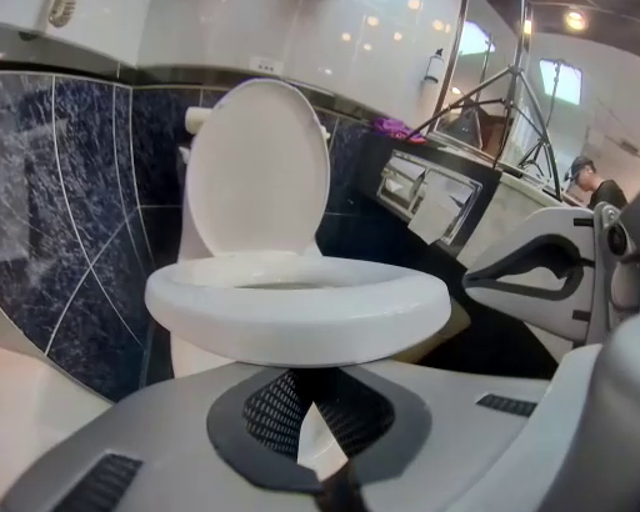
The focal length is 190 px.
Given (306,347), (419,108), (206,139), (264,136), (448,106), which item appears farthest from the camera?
(419,108)

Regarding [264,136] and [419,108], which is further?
[419,108]

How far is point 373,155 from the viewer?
63.6 centimetres

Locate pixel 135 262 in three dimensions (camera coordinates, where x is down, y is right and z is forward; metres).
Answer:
(0.029, -0.639, 0.492)

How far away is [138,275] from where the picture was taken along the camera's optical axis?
1.667ft

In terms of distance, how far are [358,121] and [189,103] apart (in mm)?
588

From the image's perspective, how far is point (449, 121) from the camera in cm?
70.8

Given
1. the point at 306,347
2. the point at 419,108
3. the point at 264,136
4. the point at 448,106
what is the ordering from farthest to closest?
the point at 419,108
the point at 448,106
the point at 264,136
the point at 306,347

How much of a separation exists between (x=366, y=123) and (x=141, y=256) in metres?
1.012

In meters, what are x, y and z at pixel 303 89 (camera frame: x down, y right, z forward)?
(-0.545, -0.048, 0.491)

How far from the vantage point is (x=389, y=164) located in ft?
1.866

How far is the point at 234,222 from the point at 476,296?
47.3 centimetres

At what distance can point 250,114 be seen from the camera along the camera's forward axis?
0.351 metres

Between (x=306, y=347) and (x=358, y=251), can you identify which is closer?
(x=306, y=347)

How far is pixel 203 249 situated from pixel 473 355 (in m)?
1.019

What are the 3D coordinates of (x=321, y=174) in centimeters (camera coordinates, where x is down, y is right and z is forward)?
(-21.7, 0.6, 47.6)

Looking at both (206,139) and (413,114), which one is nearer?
(206,139)

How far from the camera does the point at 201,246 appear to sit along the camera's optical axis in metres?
0.454

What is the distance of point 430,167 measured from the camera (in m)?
0.442

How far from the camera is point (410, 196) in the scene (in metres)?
0.514

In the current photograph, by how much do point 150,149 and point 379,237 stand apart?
3.655 feet

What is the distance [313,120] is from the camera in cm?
40.4

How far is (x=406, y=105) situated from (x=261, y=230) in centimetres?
79.2
